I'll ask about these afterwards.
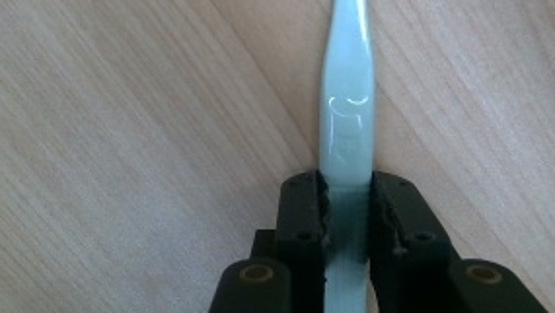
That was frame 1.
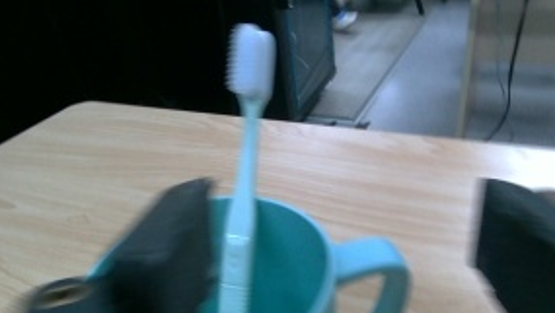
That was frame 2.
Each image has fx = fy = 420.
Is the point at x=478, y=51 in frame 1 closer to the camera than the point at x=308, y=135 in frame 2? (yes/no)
yes

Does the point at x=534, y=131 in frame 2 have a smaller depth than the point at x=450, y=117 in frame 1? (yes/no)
no

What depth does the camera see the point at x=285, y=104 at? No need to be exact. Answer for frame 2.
62 inches

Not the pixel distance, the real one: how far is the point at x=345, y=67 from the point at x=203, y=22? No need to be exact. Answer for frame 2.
45 inches

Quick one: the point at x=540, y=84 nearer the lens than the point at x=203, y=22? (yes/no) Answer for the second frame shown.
no

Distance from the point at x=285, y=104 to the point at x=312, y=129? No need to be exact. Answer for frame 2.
46 inches

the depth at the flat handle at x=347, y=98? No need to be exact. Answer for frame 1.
4 inches

